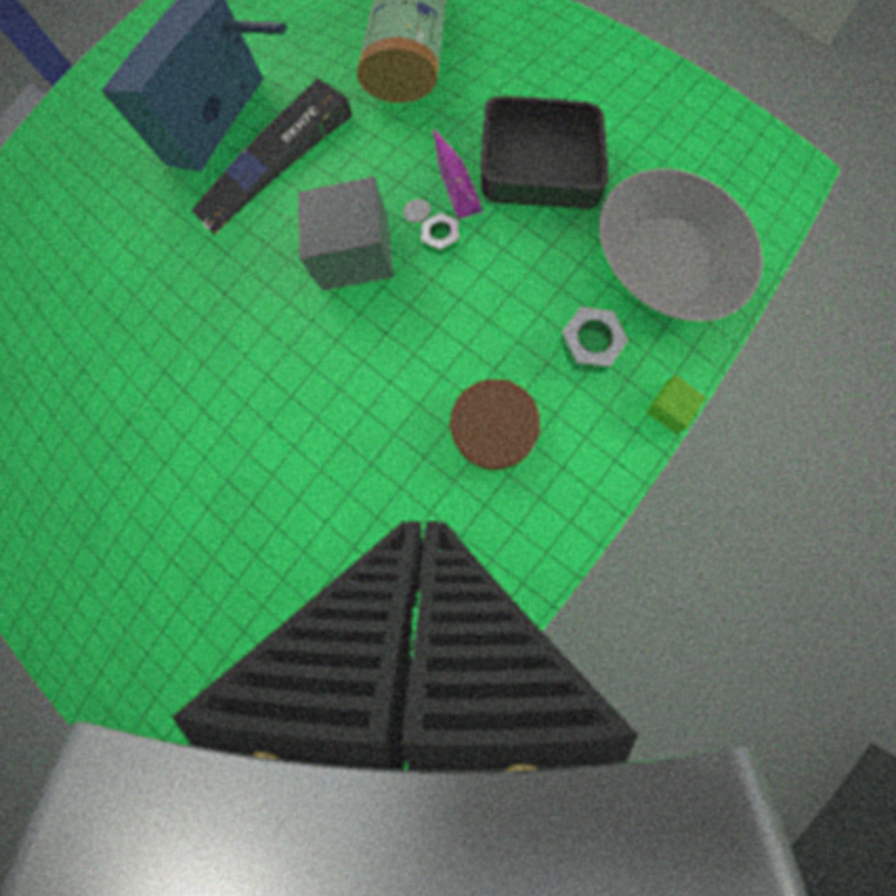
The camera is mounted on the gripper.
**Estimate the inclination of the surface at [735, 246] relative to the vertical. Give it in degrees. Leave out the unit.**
44

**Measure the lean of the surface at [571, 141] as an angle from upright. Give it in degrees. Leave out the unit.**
90

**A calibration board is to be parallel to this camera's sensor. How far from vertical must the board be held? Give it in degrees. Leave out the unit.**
82

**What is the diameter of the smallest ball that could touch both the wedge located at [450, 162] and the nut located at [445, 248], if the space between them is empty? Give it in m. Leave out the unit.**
0.008

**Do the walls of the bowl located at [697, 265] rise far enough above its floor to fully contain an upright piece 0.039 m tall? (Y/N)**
N

